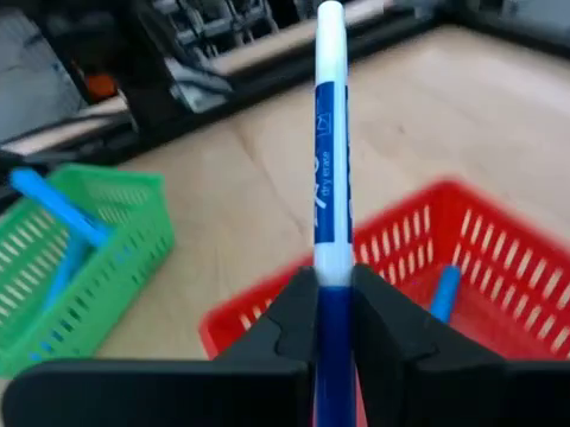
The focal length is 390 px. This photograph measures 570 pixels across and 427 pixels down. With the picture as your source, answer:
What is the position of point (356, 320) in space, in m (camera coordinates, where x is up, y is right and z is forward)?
(-0.024, 0.016, 0.085)

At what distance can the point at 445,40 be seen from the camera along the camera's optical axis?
0.428 meters

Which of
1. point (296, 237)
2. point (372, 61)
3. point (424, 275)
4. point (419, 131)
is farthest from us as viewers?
point (372, 61)

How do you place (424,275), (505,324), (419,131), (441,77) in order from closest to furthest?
(505,324) → (424,275) → (419,131) → (441,77)

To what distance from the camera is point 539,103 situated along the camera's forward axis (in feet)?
1.024

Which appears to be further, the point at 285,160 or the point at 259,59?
the point at 259,59

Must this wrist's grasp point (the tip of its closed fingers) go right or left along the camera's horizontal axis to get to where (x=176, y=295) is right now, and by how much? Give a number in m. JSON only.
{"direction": "left", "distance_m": 0.084}

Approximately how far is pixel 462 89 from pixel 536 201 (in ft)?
0.501

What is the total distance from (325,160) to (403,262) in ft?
0.425

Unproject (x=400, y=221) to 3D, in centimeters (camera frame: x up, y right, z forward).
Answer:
(-0.4, 5.9, 19.6)

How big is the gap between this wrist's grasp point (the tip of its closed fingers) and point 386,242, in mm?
98

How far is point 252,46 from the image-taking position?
1.702 ft

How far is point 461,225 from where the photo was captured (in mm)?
199

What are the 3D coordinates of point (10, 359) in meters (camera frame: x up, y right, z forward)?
(-0.073, -0.137, 0.193)

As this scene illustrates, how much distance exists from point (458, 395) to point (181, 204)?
0.994 ft

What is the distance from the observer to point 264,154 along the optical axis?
1.147 feet

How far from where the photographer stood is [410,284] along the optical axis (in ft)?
0.715

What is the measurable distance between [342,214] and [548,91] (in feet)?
1.063

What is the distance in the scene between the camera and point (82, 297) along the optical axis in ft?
0.737

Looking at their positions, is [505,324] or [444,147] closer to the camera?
[505,324]

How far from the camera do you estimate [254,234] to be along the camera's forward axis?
28.1cm

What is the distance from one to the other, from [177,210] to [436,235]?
0.674 ft

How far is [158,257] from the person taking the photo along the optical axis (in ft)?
0.915

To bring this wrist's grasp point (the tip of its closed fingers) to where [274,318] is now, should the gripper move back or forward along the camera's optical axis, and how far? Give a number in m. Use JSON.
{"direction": "back", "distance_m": 0.037}

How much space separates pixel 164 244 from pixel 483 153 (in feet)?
0.809

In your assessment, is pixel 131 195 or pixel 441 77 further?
pixel 441 77

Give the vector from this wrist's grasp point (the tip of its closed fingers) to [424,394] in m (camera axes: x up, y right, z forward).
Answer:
(-0.006, 0.007, -0.056)
